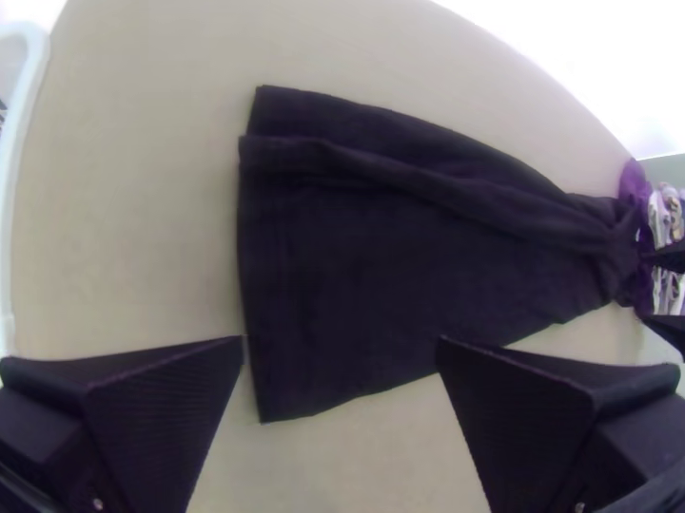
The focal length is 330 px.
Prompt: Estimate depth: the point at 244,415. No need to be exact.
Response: Approximately 20 centimetres

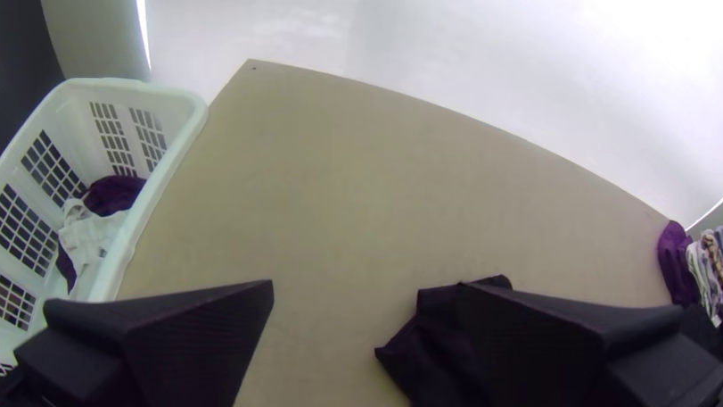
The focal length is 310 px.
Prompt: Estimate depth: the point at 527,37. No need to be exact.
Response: Approximately 43 centimetres

